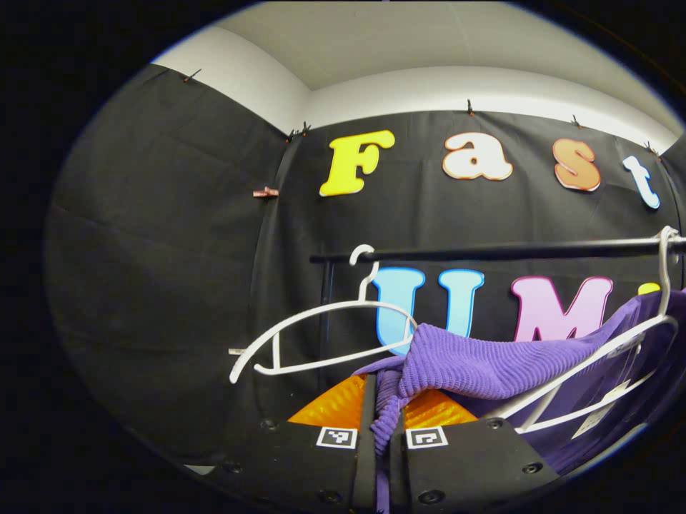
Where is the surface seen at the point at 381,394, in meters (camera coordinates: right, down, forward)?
(0.017, 0.080, 0.096)

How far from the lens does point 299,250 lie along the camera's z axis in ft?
2.820

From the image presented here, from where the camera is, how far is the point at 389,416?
7.4 centimetres

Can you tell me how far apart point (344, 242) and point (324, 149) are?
1.843 feet

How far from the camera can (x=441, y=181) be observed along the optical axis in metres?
0.659

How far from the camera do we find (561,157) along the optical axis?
44.9cm

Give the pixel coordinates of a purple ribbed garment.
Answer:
[497,364]

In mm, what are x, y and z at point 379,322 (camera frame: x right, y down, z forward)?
(103, 222, 649)

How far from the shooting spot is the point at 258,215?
93.6 cm

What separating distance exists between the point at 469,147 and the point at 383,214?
438mm

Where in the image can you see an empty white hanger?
(326, 336)

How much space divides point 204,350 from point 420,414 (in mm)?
778

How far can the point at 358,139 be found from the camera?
88.3cm

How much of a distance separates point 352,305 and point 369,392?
18.4 cm

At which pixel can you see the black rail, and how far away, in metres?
(532, 250), 0.153 metres

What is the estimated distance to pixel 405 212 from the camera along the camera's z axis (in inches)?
27.25

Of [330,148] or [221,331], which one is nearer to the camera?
[221,331]

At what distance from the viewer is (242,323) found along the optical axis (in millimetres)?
764

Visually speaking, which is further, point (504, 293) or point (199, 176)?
point (199, 176)

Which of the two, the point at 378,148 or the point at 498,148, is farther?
the point at 378,148
